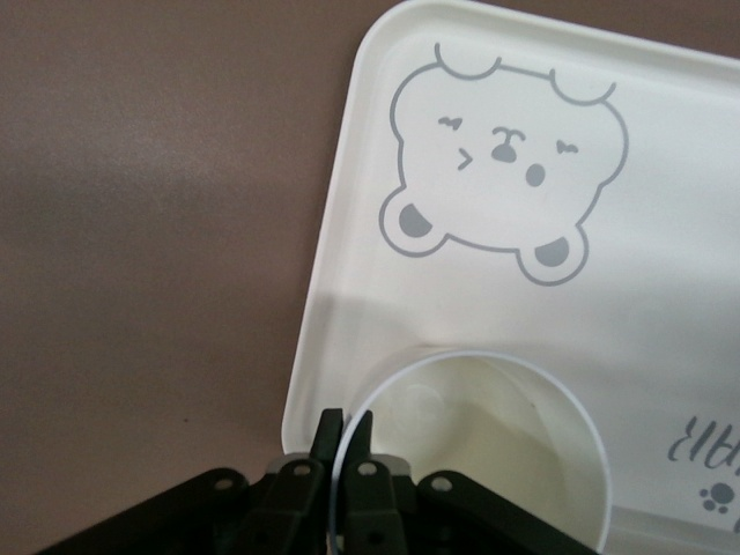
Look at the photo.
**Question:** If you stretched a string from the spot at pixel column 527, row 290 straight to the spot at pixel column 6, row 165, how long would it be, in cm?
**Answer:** 24.4

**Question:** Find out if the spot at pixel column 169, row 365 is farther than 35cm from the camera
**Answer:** no

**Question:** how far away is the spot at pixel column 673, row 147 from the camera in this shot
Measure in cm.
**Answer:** 19.2

